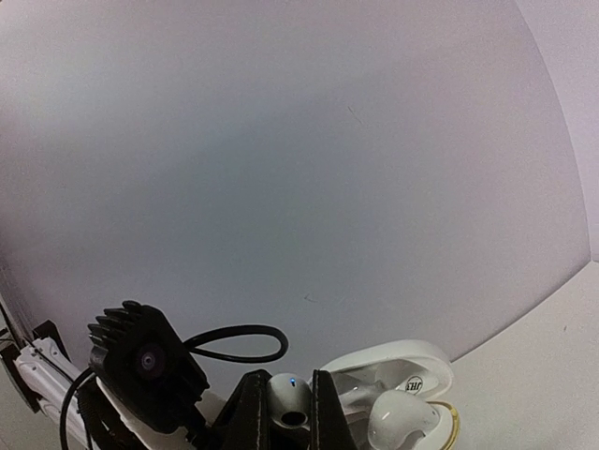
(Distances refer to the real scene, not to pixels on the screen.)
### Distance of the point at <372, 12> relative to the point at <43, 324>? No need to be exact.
Approximately 64 centimeters

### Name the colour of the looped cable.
The looped cable is black.

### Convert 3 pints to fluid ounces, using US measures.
Three US pints equal 48 US fluid ounces.

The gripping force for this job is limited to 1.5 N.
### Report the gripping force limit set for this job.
The gripping force limit is 1.5 N.

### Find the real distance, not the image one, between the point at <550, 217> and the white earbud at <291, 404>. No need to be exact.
Approximately 60 centimeters

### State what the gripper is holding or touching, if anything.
A small, rounded white object

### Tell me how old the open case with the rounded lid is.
I can't tell its age from the photo.

